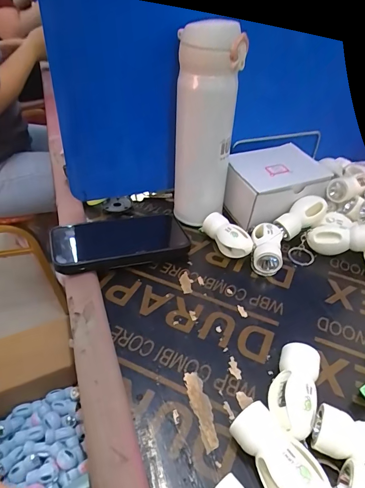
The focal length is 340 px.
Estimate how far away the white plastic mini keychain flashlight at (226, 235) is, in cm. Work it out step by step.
Edges: (207, 216), (247, 255)
True size: about 6.6 cm
Apparent size = sqrt((247 - 207)^2 + (255 - 216)^2) = 56 px
Distance = focal length * true size / apparent size = 340 * 6.6 / 56 = 40.1 cm
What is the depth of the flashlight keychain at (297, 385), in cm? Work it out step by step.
Edges: (305, 344), (298, 440)
True size: about 7.2 cm
Apparent size = sqrt((305 - 298)^2 + (440 - 344)^2) = 96 px
Distance = focal length * true size / apparent size = 340 * 7.2 / 96 = 25.5 cm
